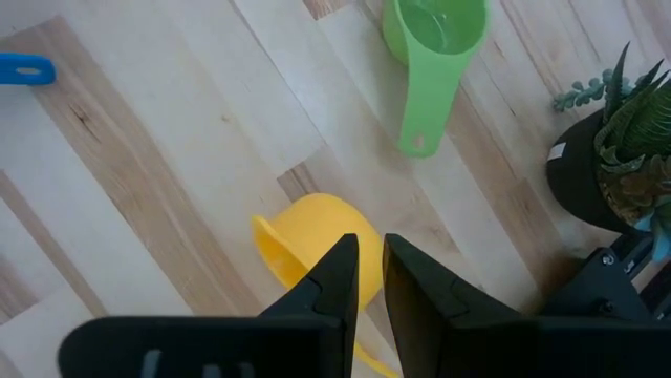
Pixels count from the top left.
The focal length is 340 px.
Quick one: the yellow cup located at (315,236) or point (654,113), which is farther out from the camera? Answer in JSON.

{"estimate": "point (654,113)"}

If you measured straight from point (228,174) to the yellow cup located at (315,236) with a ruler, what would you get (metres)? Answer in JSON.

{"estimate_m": 0.088}

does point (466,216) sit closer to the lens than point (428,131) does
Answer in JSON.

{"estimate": false}

